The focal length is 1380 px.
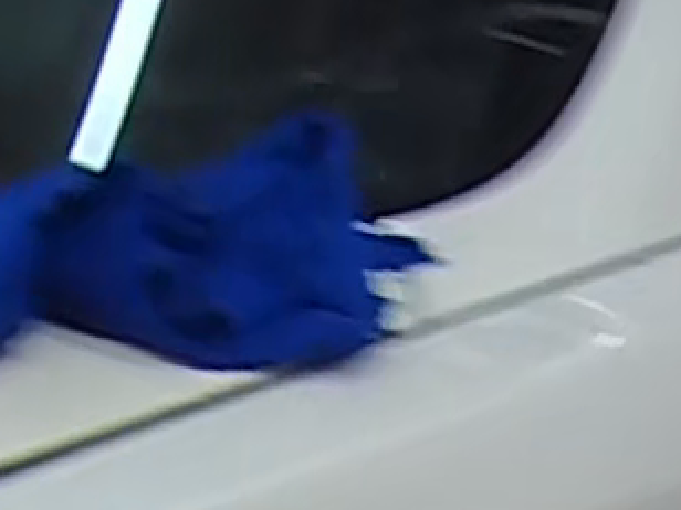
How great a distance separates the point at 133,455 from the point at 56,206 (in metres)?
0.104

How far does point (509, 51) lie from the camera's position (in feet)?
6.473

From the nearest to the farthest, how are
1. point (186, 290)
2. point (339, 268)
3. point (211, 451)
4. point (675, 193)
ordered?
point (211, 451)
point (186, 290)
point (339, 268)
point (675, 193)

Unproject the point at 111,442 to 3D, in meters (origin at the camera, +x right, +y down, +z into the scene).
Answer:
(-0.071, 0.059, 0.434)

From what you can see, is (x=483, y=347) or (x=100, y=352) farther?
(x=483, y=347)

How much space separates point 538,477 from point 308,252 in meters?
0.124

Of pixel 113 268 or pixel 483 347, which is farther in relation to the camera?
pixel 483 347

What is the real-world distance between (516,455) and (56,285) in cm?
18.1

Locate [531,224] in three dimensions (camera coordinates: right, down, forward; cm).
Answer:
(14.2, -2.3, 102.2)

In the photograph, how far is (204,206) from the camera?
54.1 cm

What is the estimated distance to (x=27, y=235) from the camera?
47.7 cm

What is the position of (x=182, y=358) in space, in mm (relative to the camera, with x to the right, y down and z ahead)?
(-55, 36, 484)

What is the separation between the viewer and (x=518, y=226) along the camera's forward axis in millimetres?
1014

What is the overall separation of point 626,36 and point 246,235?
48.1cm

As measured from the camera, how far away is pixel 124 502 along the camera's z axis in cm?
41.6

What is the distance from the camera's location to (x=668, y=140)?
42.40 inches

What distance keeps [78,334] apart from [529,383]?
175 millimetres

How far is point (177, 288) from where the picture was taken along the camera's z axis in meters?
0.493

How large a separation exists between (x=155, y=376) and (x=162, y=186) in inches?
3.71

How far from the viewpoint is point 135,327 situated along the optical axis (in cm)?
48.8

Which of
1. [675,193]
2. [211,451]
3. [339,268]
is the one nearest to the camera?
[211,451]

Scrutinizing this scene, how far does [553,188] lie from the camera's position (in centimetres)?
99.1
